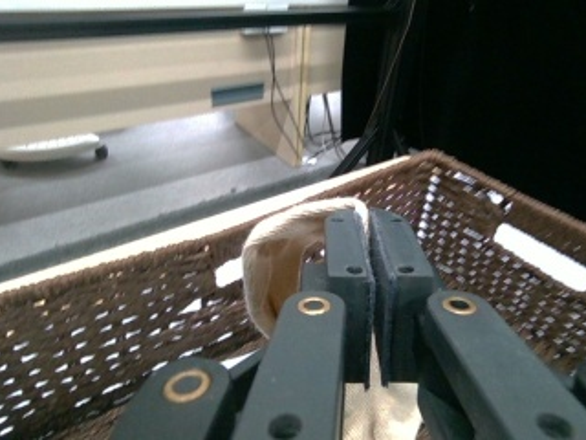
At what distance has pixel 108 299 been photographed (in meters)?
0.248

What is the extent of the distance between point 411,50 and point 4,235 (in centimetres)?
155.9

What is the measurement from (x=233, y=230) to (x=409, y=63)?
1.366m

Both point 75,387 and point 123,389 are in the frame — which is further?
point 123,389

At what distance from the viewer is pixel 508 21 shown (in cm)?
120.3

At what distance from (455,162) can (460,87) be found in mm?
1244

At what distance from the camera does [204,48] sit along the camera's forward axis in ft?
4.575

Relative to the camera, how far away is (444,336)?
6.3cm

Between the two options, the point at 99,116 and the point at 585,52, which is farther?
the point at 99,116

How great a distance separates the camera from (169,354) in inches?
11.66

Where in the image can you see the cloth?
(288, 250)

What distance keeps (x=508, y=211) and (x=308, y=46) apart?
1460 mm

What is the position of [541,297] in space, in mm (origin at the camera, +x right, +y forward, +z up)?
(209, 319, -66)

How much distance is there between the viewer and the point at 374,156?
1633 mm

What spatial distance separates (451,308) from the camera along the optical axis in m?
0.069

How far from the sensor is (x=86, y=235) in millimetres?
1447

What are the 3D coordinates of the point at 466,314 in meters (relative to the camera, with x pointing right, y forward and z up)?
(0.030, 0.067, -0.016)

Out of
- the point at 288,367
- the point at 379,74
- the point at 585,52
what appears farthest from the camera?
the point at 379,74
